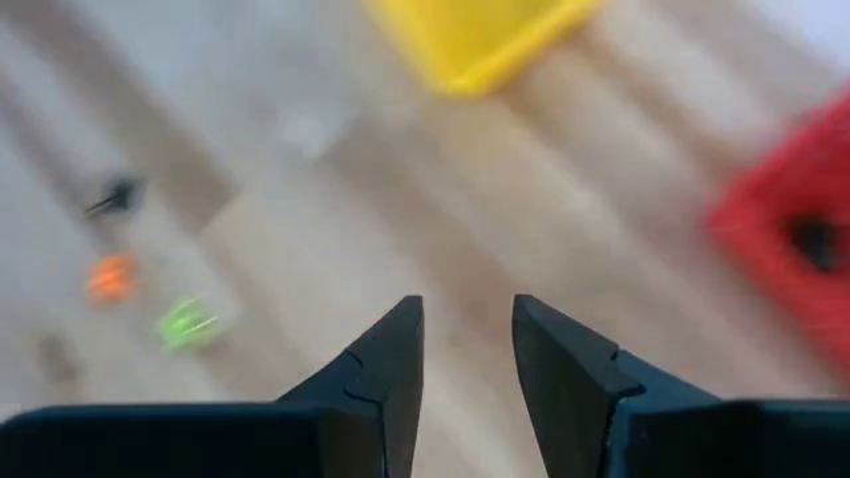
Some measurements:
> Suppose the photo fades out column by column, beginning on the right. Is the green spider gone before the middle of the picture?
no
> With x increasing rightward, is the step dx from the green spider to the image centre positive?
yes
